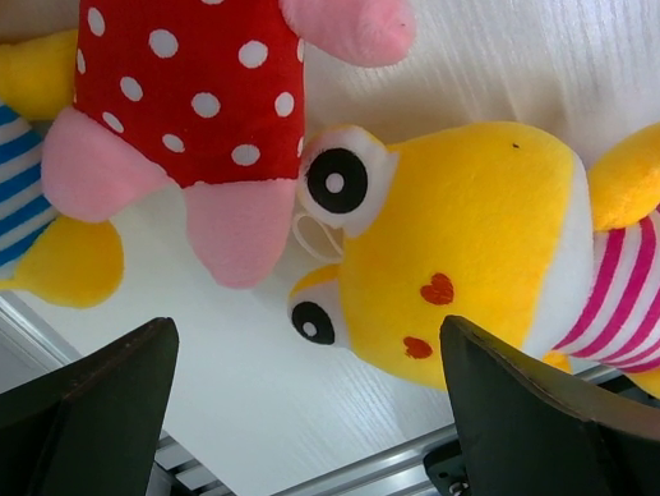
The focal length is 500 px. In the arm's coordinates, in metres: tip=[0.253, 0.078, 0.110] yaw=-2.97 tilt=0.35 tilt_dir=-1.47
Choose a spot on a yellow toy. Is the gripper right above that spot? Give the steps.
Yellow toy: at (480, 221)
Where the gripper would land: (304, 230)
Gap right in the image: about 0.058 m
Gap up in the image: about 0.021 m
Image right, in the arm's axes = (cos(yaw), sin(yaw)) = (cos(-2.97), sin(-2.97)) = (-0.985, -0.171)
Image up, in the arm's axes = (-sin(yaw), cos(yaw)) = (0.171, -0.985)
Move = gap right * image right + gap up * image up = 0.058 * (-0.985, -0.171) + 0.021 * (0.171, -0.985) = (-0.054, -0.031) m
New position = tip + move = (0.253, 0.078) + (-0.054, -0.031) = (0.199, 0.047) m
Distance to move = sqrt((-0.054)^2 + (-0.031)^2) = 0.062 m
Lined up (within 0.02 m)? 0.062 >= 0.02, so no
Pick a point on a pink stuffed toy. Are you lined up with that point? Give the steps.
Pink stuffed toy: at (190, 60)
Where the gripper would land: (304, 230)
Gap right in the image: about -0.031 m
Gap up in the image: about 0.072 m
Image right, in the arm's axes = (cos(yaw), sin(yaw)) = (cos(-2.97), sin(-2.97)) = (-0.985, -0.171)
Image up, in the arm's axes = (-sin(yaw), cos(yaw)) = (0.171, -0.985)
Move = gap right * image right + gap up * image up = -0.031 * (-0.985, -0.171) + 0.072 * (0.171, -0.985) = (0.043, -0.066) m
New position = tip + move = (0.253, 0.078) + (0.043, -0.066) = (0.296, 0.012) m
Distance to move = sqrt(0.043^2 + (-0.066)^2) = 0.079 m
Lined up (within 0.02 m)? 0.079 >= 0.02, so no
